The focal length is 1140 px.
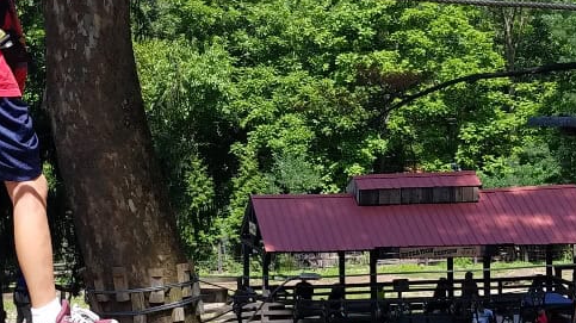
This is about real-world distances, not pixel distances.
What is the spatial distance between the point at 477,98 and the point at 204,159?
322 inches

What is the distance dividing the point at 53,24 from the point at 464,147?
27.6 meters

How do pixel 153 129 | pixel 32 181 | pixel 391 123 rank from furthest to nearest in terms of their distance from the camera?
pixel 391 123
pixel 153 129
pixel 32 181

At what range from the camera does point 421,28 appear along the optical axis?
1251 inches

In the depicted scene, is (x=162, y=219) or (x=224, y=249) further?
(x=224, y=249)

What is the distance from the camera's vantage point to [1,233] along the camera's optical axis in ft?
38.3

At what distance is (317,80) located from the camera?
3229cm

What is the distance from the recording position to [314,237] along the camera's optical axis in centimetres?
1871

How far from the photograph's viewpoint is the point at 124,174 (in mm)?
5455

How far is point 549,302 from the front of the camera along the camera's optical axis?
1892cm

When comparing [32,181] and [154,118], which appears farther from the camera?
[154,118]

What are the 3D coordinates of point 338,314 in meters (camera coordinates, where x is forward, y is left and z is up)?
(17.48, -0.74, -2.30)

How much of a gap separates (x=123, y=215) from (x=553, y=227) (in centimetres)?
1464

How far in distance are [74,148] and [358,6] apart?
88.3 feet

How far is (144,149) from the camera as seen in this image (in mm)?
5589

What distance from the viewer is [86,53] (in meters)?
5.55

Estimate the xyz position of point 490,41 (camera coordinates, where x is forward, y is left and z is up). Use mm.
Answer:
(33116, -5779, 3462)

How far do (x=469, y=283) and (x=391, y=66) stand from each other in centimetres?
1342

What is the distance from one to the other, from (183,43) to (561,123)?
80.9ft

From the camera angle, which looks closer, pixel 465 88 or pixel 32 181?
pixel 32 181

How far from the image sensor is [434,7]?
104 ft

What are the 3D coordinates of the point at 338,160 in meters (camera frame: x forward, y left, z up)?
(32.86, -1.42, 0.04)

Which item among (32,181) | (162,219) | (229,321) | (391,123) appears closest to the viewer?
(32,181)
